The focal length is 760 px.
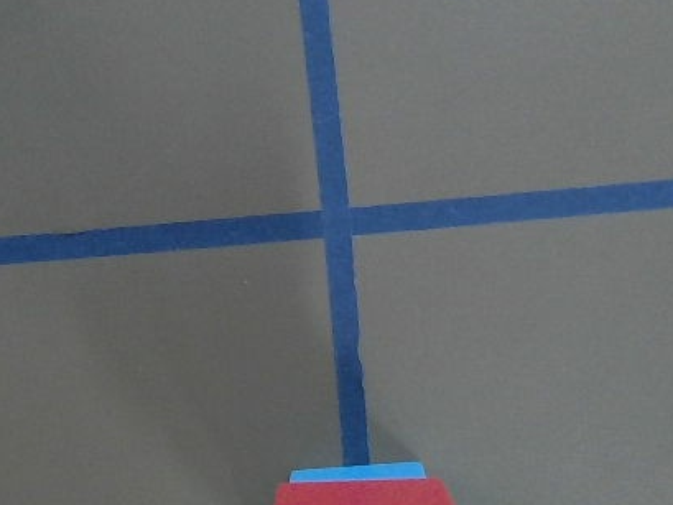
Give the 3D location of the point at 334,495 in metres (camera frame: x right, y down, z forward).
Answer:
(0.000, 0.069, 0.212)

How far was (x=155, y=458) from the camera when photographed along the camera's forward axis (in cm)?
27.8

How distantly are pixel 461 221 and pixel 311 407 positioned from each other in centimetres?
8.6

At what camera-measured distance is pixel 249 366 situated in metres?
0.276

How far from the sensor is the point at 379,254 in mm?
274

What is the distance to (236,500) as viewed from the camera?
279 millimetres

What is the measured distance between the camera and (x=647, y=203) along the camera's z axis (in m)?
0.272

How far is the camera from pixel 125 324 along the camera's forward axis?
27.6cm

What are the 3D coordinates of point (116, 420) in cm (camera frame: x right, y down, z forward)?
(-8.1, 6.2, 27.8)

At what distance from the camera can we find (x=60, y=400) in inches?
10.92

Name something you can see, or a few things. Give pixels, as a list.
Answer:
- blue block (356, 472)

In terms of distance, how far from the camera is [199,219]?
0.274m

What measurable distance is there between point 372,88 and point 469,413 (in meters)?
0.122

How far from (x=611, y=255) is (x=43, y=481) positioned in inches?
8.78
